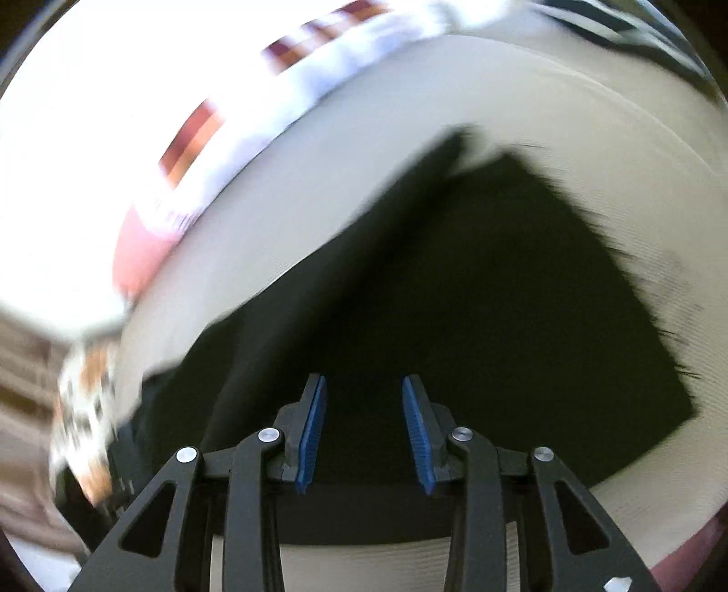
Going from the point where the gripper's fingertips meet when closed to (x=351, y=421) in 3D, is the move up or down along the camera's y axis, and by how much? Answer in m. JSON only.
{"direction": "down", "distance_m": 0.023}

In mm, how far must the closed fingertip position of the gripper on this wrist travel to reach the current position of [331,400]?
31

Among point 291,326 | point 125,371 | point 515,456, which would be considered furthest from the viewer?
point 125,371

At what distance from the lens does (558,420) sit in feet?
0.29

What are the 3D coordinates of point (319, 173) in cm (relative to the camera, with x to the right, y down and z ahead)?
(-4.2, -13.5, 25.3)

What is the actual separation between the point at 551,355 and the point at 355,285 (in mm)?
108

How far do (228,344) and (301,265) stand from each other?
10.1 centimetres

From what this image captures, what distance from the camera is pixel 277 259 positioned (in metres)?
0.23

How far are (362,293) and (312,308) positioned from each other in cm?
3.0

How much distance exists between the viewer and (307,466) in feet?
0.23

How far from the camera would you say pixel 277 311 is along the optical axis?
200 mm

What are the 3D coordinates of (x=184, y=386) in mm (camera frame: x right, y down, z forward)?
(-187, 81, 246)

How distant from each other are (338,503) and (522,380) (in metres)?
0.11

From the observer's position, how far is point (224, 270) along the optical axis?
0.972 feet

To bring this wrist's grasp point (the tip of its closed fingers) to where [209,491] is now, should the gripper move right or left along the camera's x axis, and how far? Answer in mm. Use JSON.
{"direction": "left", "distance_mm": 46}

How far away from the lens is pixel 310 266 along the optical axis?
195 mm

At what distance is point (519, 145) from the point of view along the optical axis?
13.9 centimetres

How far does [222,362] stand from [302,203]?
0.16 metres

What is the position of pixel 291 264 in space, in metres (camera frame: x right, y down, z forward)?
(-0.057, -0.037, 0.221)

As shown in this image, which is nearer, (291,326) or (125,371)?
(291,326)

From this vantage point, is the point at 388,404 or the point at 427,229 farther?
the point at 427,229

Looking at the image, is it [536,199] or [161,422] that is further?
[161,422]

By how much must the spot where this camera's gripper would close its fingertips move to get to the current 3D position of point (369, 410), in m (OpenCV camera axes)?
(0.003, 0.015, 0.008)

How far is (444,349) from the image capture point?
0.13 m

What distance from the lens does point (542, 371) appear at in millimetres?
99

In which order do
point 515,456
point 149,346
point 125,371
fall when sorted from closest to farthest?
point 515,456 → point 149,346 → point 125,371

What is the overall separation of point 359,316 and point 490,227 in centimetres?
8.8
